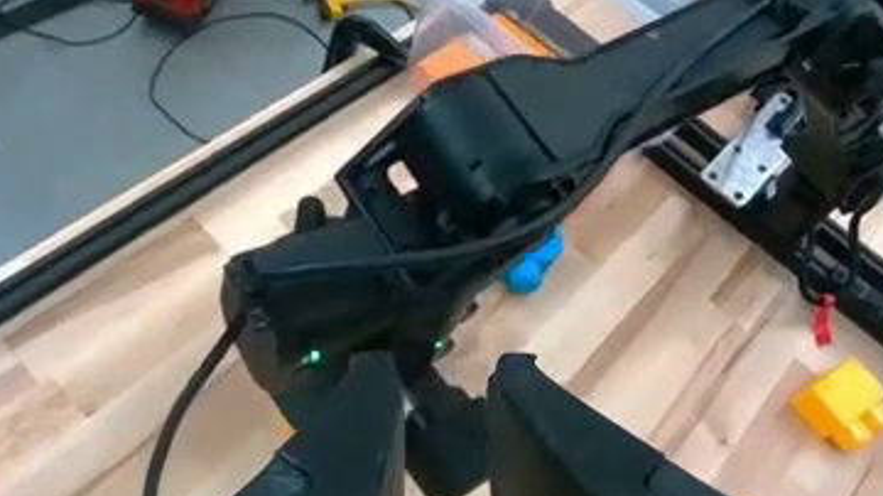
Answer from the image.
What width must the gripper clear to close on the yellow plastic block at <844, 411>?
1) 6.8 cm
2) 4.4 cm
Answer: 1) 6.8 cm
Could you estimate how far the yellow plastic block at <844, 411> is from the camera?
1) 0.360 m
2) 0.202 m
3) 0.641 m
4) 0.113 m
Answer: 3) 0.641 m
